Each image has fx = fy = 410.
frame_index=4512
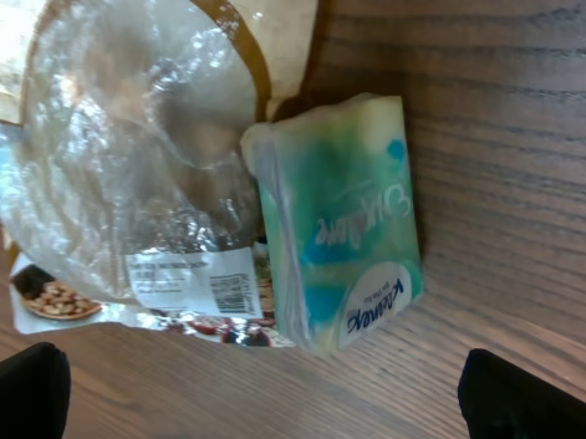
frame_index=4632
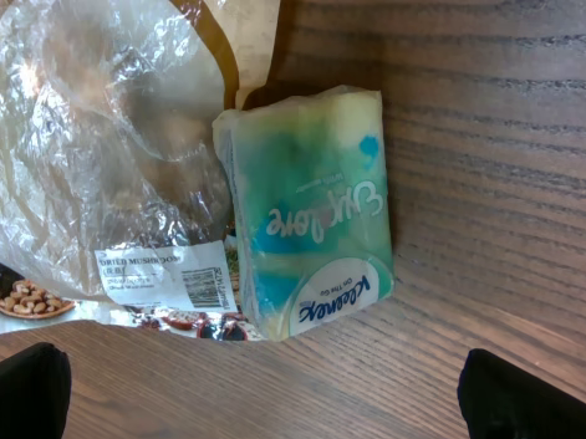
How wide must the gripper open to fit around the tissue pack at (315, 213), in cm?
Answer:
5
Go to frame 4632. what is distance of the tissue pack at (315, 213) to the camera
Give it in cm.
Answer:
12
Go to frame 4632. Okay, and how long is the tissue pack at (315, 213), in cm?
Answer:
7
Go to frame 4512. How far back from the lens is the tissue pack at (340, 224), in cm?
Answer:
12
